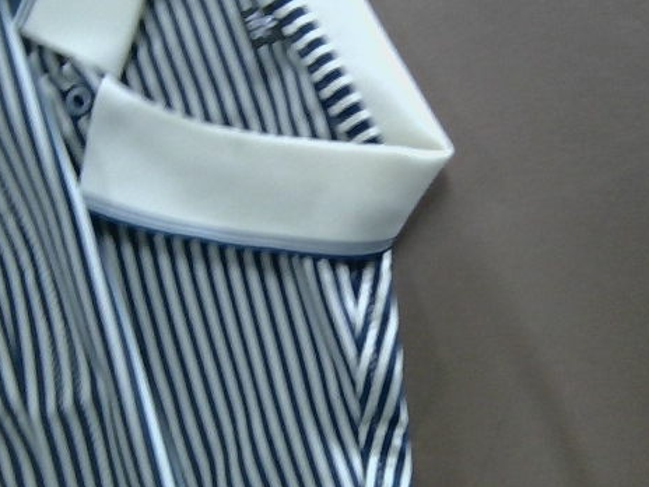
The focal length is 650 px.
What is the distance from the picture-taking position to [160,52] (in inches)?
9.64

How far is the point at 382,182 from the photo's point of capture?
0.734 ft

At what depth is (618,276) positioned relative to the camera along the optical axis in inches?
8.67

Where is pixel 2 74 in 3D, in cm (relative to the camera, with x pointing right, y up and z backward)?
(-11.9, 6.2, -24.4)

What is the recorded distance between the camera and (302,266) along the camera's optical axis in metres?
0.230

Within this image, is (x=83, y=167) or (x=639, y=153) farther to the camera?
(x=83, y=167)

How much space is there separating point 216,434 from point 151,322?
0.046 m

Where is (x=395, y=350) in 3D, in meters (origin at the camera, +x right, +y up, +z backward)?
(0.024, -0.037, -0.221)

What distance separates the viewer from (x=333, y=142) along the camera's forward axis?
8.99 inches

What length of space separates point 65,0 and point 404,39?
0.419ft

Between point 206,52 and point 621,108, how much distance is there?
0.151 m

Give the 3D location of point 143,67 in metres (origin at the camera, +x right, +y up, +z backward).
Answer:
(-0.068, 0.065, -0.246)

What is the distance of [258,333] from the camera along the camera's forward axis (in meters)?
0.229

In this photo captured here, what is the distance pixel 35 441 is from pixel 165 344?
2.30 inches

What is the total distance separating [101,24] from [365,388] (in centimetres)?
16.6

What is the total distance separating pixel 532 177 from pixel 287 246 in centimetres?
9.0

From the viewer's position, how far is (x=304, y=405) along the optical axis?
0.226 metres

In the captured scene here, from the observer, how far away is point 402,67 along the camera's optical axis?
235 mm

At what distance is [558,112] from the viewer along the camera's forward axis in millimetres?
229
